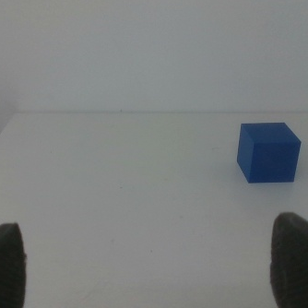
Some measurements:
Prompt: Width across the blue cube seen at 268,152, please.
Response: Roughly 0.069 m.

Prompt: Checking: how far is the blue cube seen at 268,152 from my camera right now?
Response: It's roughly 0.445 m from the lens.

